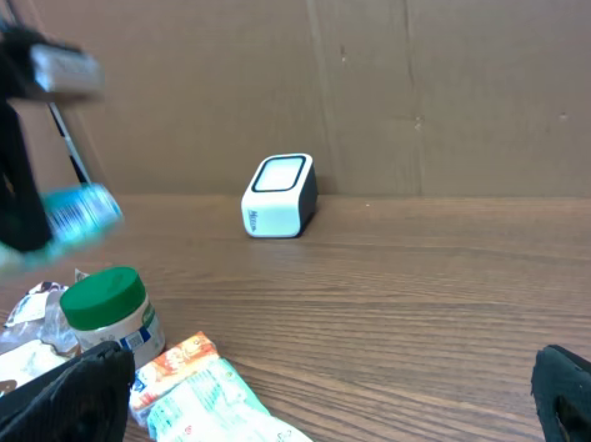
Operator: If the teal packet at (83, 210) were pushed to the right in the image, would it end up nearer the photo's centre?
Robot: yes
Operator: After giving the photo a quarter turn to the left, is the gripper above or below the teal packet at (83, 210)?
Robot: above
